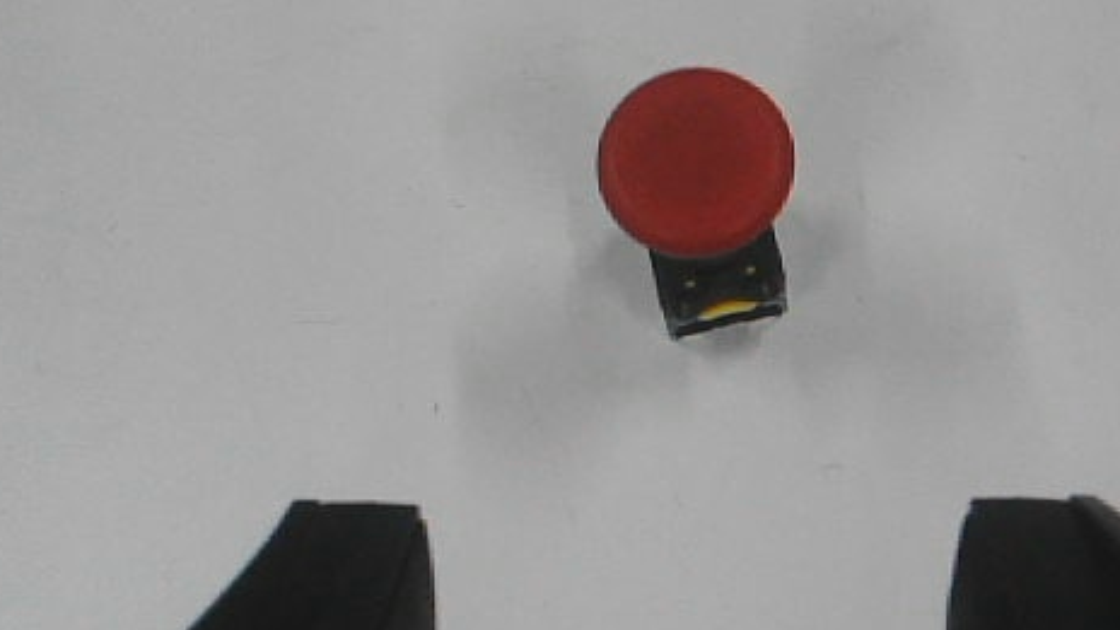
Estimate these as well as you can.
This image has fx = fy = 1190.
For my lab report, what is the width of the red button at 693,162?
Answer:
1.5 in
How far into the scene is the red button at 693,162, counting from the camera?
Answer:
8.9 in
